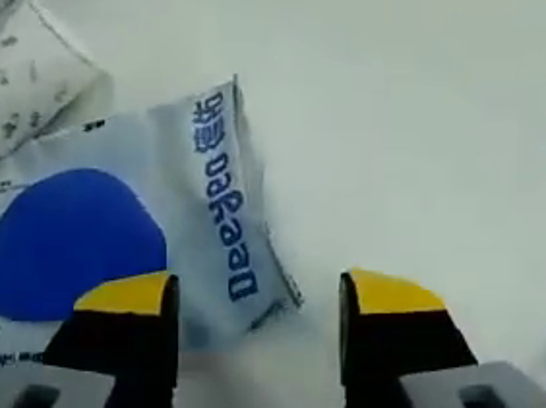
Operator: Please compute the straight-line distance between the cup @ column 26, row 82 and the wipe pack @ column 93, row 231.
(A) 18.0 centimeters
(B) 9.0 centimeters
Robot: (B)
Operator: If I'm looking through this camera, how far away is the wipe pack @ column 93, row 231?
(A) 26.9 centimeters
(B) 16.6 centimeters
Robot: (B)
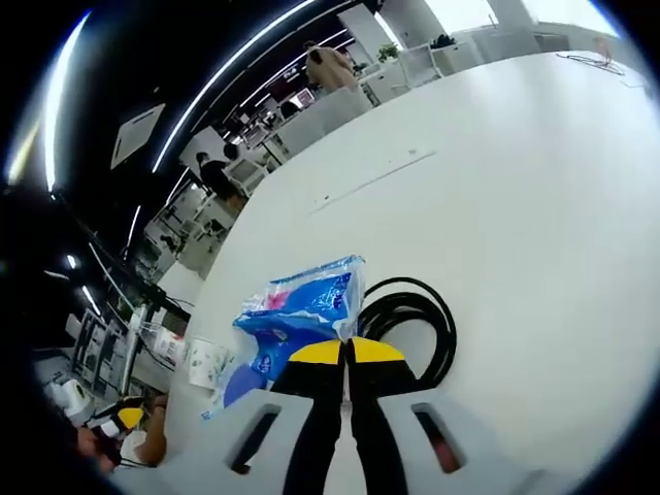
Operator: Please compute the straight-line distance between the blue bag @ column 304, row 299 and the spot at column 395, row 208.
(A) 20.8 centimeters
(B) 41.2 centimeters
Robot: (A)
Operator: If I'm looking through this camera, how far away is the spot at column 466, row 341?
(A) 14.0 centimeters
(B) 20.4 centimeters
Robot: (A)
